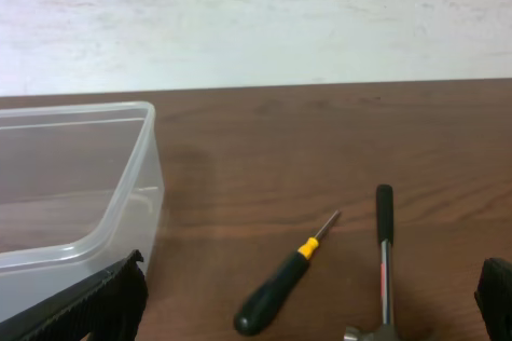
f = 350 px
I want a half-size crop that excludes the part of the container near (66, 178). Which half do I discard, left or right? Answer: Left.
Someone told to hand over the right one of the screwdriver near (254, 316) and the hammer near (379, 340), as seen in this photo, gives the screwdriver near (254, 316). Was that wrong? Answer: Yes.
Starting at the screwdriver near (254, 316) in the picture, which horizontal direction leads toward the hammer near (379, 340), left or right? Answer: Right.
Would the part of the container near (66, 178) be in the half of this photo touching the neighbouring image if the neighbour went on the left? Answer: Yes.
